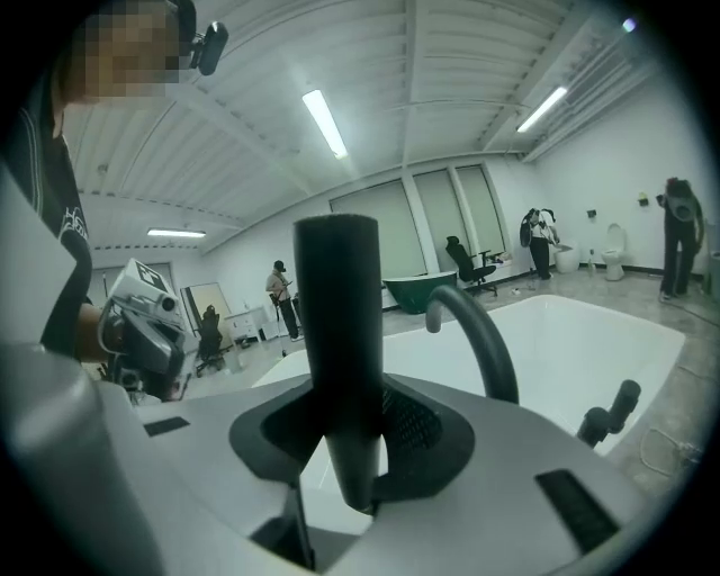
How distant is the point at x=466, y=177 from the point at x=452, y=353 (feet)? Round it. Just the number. 12
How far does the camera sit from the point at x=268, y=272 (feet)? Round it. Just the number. 11
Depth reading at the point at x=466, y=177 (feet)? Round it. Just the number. 9
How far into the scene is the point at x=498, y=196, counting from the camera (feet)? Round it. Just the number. 8
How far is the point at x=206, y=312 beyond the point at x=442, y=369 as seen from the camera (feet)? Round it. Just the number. 7
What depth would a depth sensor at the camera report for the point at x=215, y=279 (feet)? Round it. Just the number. 12
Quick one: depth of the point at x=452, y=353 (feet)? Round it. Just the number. 2
